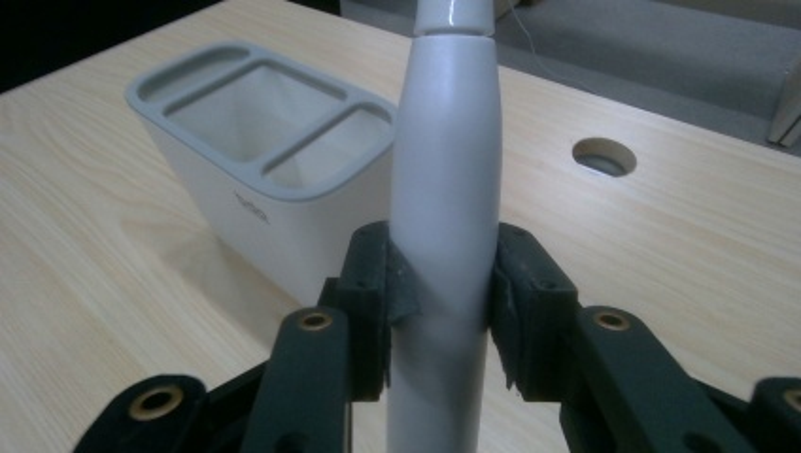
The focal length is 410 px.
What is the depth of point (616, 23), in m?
1.938
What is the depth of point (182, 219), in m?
0.305
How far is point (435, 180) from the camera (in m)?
0.084
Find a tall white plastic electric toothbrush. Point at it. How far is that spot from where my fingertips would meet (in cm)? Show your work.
Where the fingertips would meet: pixel (432, 250), depth ≈ 11.2 cm
Tall white plastic electric toothbrush: pixel (446, 170), depth ≈ 8.3 cm
Ahead = object depth − fingertip depth = 8.3 − 11.2 = -2.9 cm
Right of the fingertips ≈ 0.1 cm
Down from the fingertips ≈ -1.8 cm
Total distance = √(ahead² + right² + down²) = √((-2.9)² + 0.1² + (-1.8)²) = 3.4 cm
